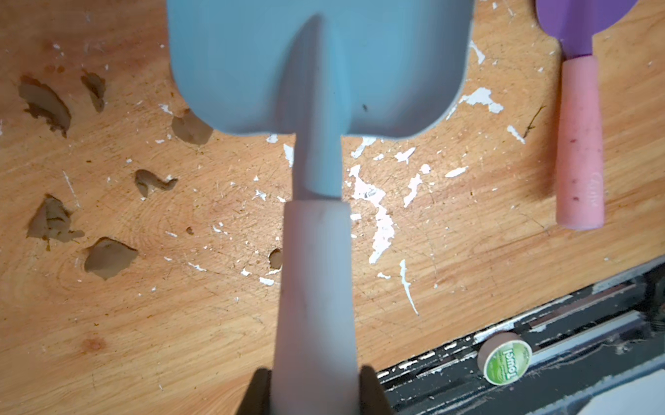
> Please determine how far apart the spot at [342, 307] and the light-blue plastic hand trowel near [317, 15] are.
about 8.2 centimetres
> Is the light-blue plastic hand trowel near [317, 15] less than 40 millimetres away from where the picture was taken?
no
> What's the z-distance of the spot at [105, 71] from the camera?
about 16.6 centimetres
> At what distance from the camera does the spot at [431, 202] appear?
about 23.9 centimetres
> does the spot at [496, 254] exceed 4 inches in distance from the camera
yes
